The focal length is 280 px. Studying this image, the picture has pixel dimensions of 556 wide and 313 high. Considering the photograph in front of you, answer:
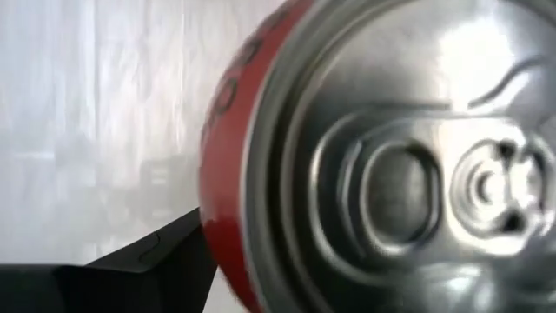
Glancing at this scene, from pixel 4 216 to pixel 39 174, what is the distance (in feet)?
0.09

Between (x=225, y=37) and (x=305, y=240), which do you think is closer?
(x=305, y=240)

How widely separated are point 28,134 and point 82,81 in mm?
36

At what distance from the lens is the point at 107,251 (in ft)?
0.48

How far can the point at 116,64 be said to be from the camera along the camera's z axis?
0.449 ft

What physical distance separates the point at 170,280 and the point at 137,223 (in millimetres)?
98

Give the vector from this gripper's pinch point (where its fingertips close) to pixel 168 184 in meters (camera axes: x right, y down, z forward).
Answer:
(-0.070, -0.006, 0.039)

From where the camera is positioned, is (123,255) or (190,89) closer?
(123,255)

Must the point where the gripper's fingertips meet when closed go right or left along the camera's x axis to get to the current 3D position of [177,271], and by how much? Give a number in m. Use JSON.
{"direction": "left", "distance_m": 0.035}

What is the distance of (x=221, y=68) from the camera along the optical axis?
147 millimetres

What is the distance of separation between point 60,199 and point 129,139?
0.04 meters

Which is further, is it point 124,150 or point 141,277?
point 124,150

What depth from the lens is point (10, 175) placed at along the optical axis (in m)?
0.13

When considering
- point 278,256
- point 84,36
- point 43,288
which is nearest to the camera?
point 43,288

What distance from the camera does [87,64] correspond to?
134 mm

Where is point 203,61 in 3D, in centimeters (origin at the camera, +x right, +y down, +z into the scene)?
(-4.0, -5.0, 14.5)

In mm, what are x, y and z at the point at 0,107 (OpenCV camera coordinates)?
(-130, -24, 130)

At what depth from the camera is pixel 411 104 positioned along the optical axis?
6.4 centimetres

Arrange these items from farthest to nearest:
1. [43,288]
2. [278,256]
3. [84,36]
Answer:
[84,36] > [278,256] > [43,288]

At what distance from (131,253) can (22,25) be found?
0.14 metres

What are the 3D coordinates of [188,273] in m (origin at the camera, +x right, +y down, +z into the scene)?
(-0.024, 0.030, 0.073)

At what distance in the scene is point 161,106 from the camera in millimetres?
143

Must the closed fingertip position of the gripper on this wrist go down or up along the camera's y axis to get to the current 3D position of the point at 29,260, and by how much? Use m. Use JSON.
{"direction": "down", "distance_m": 0.032}

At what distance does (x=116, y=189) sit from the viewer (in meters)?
0.14

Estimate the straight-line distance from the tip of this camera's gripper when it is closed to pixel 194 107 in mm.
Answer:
81

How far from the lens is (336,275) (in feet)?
0.20

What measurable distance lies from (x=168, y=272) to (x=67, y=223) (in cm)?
11.5
